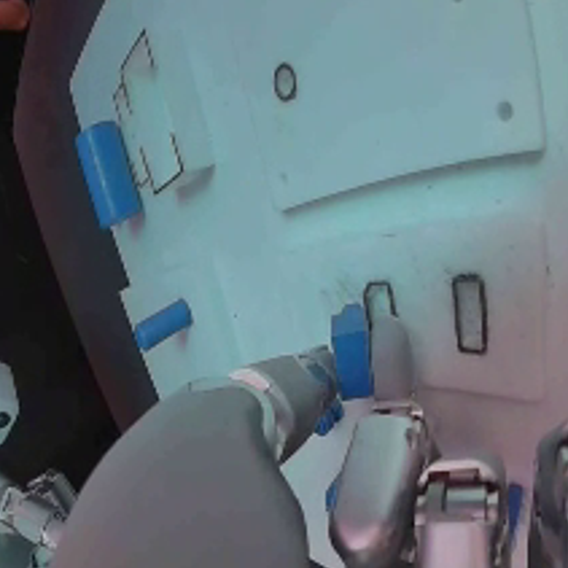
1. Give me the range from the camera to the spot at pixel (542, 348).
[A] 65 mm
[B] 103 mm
[B]
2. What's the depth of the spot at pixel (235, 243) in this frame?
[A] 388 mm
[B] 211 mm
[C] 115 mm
[B]
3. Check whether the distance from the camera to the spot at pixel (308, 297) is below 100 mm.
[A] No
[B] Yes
[A]
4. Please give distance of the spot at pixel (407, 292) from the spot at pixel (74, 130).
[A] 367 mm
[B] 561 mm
[A]
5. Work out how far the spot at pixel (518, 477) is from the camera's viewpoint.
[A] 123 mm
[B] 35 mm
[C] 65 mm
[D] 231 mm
[A]
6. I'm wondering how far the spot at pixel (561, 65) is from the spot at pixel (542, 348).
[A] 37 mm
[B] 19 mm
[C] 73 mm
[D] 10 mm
[C]
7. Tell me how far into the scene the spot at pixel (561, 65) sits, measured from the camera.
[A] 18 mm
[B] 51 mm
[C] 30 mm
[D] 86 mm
[D]
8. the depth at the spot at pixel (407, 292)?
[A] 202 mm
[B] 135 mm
[B]
